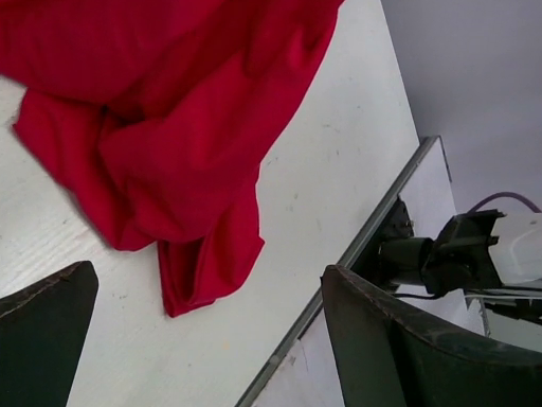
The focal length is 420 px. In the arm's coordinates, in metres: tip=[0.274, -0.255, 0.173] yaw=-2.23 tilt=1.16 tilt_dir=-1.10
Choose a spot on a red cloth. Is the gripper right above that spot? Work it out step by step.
Red cloth: at (167, 76)
Going straight down, the gripper lands at: (42, 268)
Gap right in the picture ≈ 0.038 m
Gap up in the picture ≈ 0.112 m
Picture right, in the arm's axes = (cos(yaw), sin(yaw)) = (cos(-2.23), sin(-2.23)) = (-0.612, -0.790)
Picture up, in the arm's axes = (-sin(yaw), cos(yaw)) = (0.790, -0.612)
Move = gap right × picture right + gap up × picture up = 0.038 × (-0.612, -0.790) + 0.112 × (0.790, -0.612) = (0.065, -0.099) m
Target = tip + move = (0.274, -0.255) + (0.065, -0.099) = (0.339, -0.354) m
Distance to move = √(0.065² + (-0.099)²) = 0.118 m
Lined up (within 0.02 m)? 0.118 ≥ 0.02, so no
